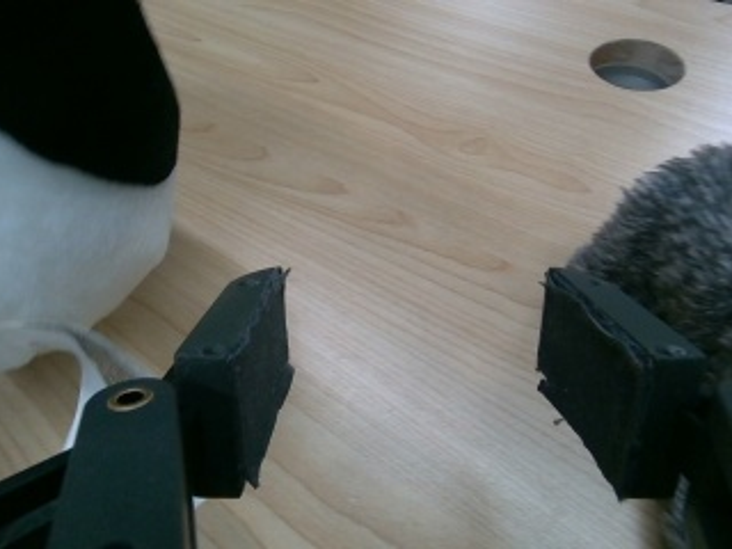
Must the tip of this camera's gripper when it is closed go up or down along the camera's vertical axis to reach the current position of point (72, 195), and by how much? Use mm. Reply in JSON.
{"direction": "up", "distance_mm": 29}

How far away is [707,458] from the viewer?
6.3 cm

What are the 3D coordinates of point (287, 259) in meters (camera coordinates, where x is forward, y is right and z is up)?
(0.217, -0.034, 0.006)

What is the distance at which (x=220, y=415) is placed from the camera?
70mm

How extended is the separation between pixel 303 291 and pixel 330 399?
48mm

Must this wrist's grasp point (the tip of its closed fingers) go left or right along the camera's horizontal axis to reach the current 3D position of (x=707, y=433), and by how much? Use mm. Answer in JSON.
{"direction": "right", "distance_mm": 34}

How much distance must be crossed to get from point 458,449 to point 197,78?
26.1cm

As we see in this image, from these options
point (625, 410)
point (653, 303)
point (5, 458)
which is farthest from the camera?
point (5, 458)

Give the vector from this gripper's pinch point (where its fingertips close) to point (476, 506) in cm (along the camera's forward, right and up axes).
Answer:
(4.1, 2.4, -6.6)

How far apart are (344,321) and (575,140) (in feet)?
0.482

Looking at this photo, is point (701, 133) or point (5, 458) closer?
point (5, 458)

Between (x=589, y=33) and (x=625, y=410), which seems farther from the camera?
(x=589, y=33)

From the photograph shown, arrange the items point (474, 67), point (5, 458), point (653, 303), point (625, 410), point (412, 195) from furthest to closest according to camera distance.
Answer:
1. point (474, 67)
2. point (412, 195)
3. point (5, 458)
4. point (653, 303)
5. point (625, 410)

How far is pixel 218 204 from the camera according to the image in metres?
0.240

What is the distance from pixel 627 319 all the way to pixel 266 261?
16.4 centimetres

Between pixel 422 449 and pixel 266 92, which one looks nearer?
pixel 422 449

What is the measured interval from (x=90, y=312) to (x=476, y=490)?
142mm

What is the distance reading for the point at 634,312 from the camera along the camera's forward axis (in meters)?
0.078

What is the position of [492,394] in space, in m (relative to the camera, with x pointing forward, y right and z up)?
(0.174, 0.045, -0.042)

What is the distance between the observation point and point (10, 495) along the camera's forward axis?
0.202ft

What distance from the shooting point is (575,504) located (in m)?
0.151

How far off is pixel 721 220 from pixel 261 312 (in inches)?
4.96

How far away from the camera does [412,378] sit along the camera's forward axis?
0.590 ft

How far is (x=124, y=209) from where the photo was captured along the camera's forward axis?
0.157m

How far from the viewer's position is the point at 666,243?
142 mm

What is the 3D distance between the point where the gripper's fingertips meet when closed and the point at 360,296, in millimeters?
91

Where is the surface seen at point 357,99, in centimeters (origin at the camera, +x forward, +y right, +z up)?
(27.7, -0.4, 9.7)
